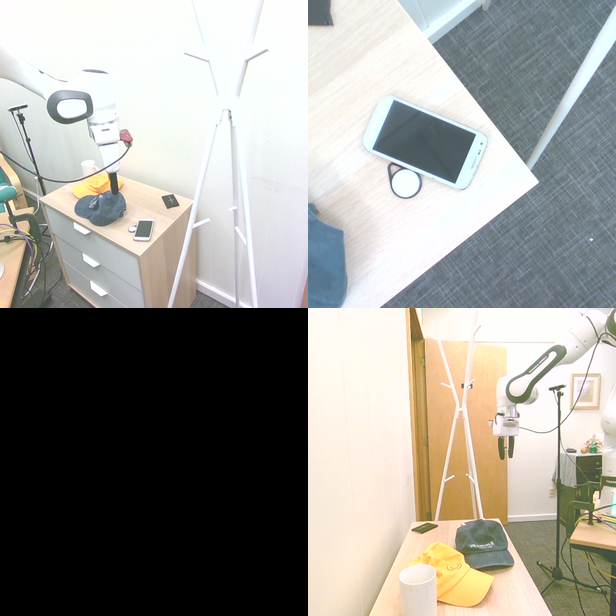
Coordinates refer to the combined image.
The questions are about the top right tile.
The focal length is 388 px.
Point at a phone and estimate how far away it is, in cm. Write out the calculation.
Location: (426, 142)
Endpoints: (370, 120), (478, 165)
Span in pixels = sqrt((478 - 370)**2 + (165 - 120)**2) = 117 px
True span ~ 13.1 cm
Distance = focal length * true span / span in pixels = 388 * 13.1 / 117 = 43.4 cm
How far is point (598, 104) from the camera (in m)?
1.13
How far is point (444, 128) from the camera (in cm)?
43.9
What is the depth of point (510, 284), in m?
1.11
